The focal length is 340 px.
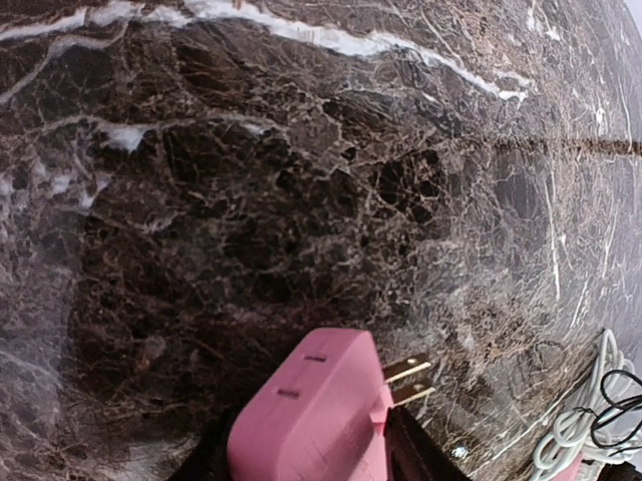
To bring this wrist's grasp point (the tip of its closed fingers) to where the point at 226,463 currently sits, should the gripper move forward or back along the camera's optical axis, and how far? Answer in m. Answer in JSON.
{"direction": "back", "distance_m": 0.024}

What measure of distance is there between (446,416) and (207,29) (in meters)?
0.184

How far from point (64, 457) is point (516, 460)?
32.4 centimetres

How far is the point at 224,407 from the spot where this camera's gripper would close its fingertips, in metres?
0.029

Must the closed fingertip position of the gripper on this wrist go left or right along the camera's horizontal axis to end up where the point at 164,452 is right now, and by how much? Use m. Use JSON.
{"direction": "left", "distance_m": 0.049}

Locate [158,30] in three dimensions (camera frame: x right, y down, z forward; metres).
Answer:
(-0.038, -0.052, 0.068)

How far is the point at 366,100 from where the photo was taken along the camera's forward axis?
0.096m

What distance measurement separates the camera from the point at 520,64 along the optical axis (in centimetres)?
12.8

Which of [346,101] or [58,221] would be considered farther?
[346,101]

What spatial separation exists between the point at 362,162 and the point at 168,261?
6.1 centimetres

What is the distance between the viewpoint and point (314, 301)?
0.100 m

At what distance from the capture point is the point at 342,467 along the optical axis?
7.5cm

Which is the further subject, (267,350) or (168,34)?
(267,350)

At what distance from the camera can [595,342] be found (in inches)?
10.31

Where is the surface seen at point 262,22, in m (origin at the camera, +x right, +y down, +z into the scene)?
(-0.013, -0.058, 0.078)

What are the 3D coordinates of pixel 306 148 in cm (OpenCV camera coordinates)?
(-0.2, -2.5, 9.1)

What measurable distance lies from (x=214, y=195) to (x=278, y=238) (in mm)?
21

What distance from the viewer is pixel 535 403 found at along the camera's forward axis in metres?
0.206

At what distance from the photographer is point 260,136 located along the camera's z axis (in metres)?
0.084

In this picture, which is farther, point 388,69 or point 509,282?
point 509,282

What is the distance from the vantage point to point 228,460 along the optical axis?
6.8cm

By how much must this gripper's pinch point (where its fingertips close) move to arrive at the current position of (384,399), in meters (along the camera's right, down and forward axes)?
(0.020, -0.005, 0.005)

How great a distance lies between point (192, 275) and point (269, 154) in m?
0.036

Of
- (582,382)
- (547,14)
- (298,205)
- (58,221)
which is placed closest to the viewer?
(58,221)

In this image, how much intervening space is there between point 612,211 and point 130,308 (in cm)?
34.2

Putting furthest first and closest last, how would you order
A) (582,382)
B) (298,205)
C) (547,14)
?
(582,382)
(547,14)
(298,205)

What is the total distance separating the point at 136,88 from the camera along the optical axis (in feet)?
0.225
